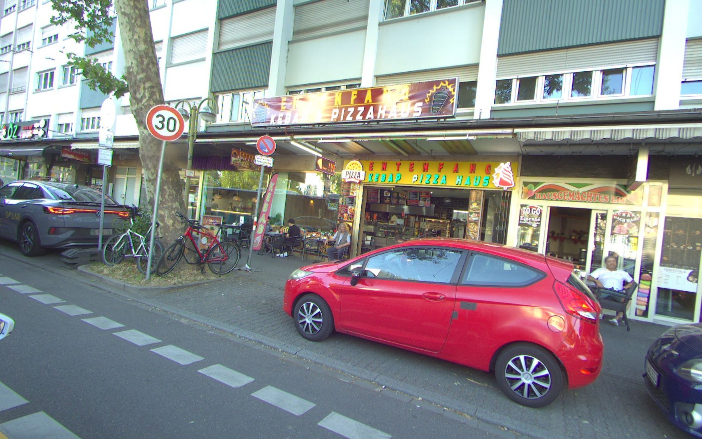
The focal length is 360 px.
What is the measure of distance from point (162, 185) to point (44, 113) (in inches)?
911

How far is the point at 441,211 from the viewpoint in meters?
15.7

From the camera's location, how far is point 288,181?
1293 centimetres

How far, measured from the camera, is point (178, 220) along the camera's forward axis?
23.1 feet

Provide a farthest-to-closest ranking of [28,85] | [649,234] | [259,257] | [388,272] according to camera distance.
1. [28,85]
2. [259,257]
3. [649,234]
4. [388,272]

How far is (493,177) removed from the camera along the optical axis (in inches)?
357

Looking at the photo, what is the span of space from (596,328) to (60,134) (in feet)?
80.5

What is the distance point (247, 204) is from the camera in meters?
21.9

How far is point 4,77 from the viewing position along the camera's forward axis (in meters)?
26.3

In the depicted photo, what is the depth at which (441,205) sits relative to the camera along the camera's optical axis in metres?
15.7

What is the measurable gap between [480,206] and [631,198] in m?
3.12

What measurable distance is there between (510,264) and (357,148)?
7.31 meters

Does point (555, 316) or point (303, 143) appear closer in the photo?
point (555, 316)

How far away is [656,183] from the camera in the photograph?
24.7ft

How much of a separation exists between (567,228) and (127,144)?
1647cm

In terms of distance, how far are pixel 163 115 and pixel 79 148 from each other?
1275cm

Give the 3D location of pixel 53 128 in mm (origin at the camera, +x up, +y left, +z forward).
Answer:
(5821, 17981, 21675)

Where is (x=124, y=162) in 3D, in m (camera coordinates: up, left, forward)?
(3.13, 11.19, 17.70)

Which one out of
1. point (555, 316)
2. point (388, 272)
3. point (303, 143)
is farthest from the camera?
point (303, 143)

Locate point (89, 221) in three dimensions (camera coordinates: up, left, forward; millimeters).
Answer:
(154, 5756, 7885)

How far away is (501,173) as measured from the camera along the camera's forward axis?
29.4 ft

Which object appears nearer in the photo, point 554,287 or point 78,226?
point 554,287

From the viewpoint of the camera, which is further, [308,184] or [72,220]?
[308,184]
